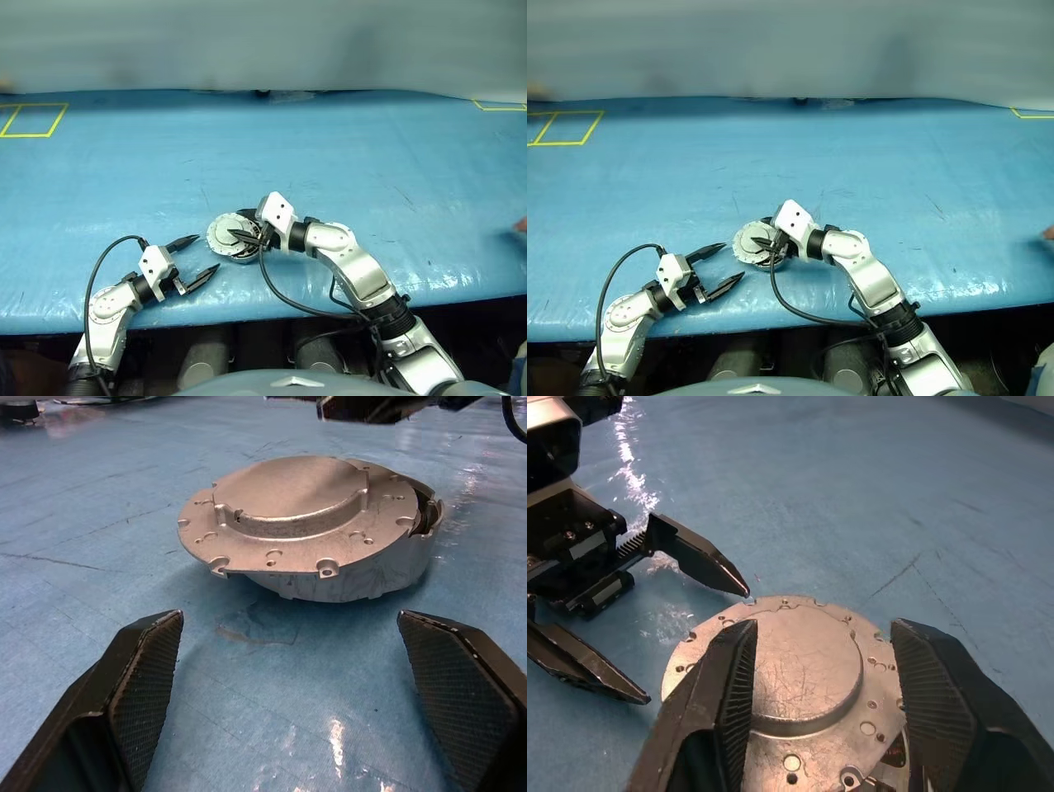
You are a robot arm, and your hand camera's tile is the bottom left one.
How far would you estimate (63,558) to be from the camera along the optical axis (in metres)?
0.172

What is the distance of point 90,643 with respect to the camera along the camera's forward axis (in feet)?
0.402

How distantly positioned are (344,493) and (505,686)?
81 mm

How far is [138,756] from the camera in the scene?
70 millimetres

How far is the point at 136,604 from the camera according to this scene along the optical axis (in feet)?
0.462

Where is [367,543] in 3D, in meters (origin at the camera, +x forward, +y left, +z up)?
(0.105, -0.034, 0.017)

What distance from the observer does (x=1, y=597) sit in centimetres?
14.6

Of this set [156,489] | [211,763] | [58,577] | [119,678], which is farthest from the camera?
[156,489]

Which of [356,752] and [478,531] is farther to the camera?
[478,531]

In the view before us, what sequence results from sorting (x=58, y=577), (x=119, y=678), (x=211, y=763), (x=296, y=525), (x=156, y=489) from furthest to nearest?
(x=156, y=489) → (x=58, y=577) → (x=296, y=525) → (x=211, y=763) → (x=119, y=678)

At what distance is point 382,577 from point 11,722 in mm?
129

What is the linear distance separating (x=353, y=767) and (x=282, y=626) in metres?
0.057

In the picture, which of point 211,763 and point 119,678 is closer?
point 119,678

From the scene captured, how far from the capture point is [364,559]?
0.101 meters

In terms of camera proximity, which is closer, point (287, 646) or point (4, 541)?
point (287, 646)

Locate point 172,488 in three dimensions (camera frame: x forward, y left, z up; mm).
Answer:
(249, 70, 82)

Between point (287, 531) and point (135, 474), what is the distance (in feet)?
0.719

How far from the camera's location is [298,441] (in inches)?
13.83

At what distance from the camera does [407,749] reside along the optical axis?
0.090m

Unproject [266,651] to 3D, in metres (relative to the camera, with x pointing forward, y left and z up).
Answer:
(0.120, -0.001, -0.021)

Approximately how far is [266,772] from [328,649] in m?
0.049

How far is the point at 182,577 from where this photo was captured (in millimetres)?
156

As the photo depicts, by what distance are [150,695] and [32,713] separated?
0.051 meters
